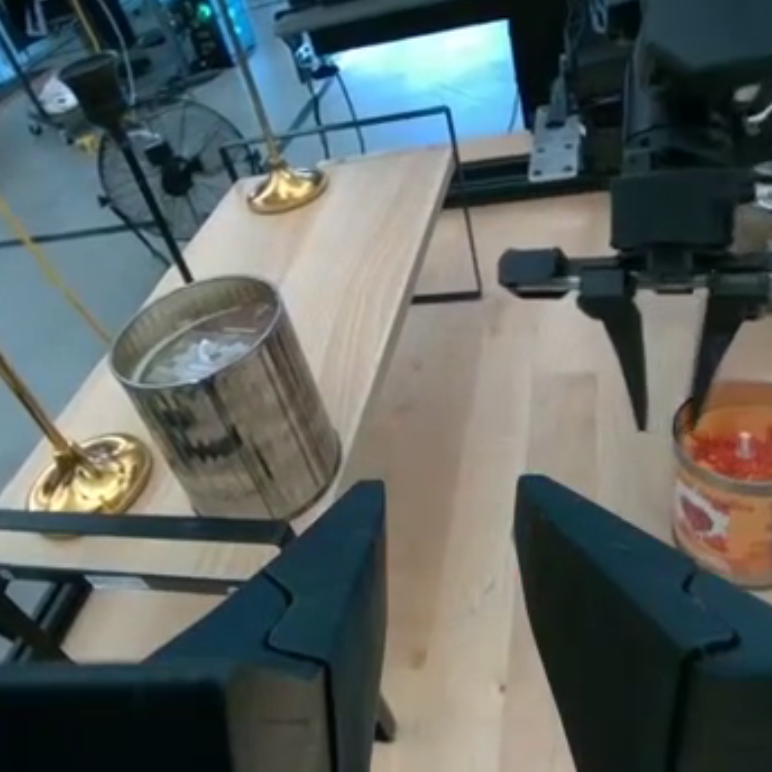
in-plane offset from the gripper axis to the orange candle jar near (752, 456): Right by 7.2 inches / down by 4.4 inches
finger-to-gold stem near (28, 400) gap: 12.4 inches
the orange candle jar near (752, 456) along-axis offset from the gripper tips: 9.4 inches
